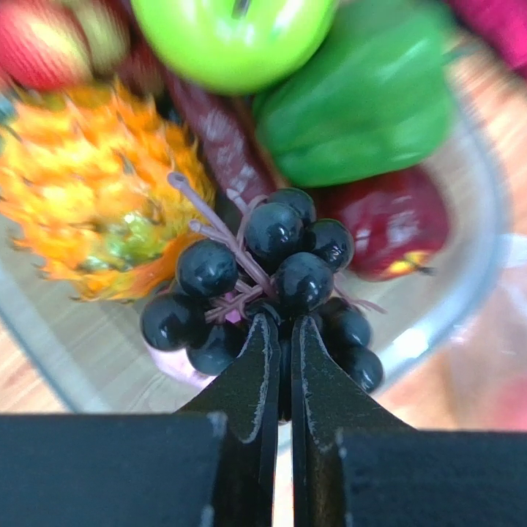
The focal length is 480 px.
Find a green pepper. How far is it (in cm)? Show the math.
Pixel: (364, 110)
Endpoints: (256, 95), (451, 91)
Span in pixels = sqrt((451 - 256)**2 + (95 - 91)**2) = 195 px
Real span ~ 8.4 cm
Distance from the camera = focal length * real span / span in pixels = 480 * 8.4 / 195 = 20.7 cm
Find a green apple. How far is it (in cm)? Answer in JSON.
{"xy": [233, 39], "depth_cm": 17.0}
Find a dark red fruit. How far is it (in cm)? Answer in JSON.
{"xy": [392, 219], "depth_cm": 24.2}
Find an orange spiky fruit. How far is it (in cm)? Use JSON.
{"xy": [90, 208], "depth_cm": 19.9}
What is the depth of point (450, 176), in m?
0.26
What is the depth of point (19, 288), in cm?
22.6
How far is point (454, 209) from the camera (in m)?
0.26
